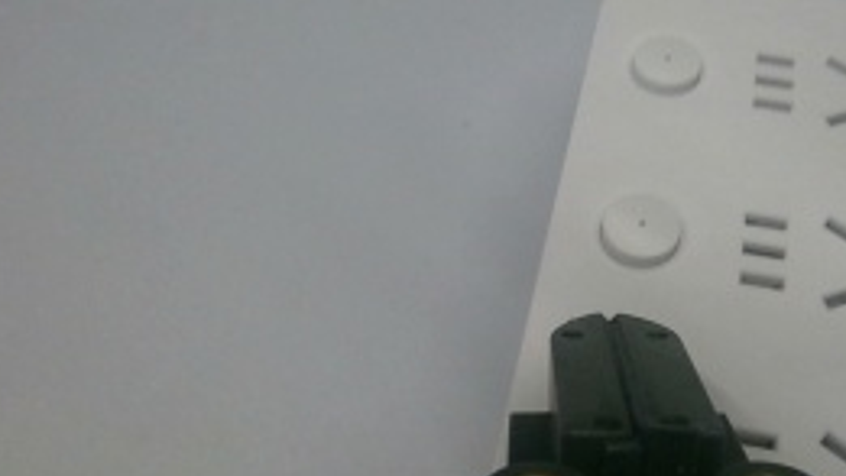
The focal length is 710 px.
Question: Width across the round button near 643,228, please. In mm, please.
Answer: 14 millimeters.

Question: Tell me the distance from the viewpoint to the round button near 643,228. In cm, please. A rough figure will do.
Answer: 12 centimeters.

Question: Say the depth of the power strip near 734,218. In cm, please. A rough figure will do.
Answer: 13 centimeters.

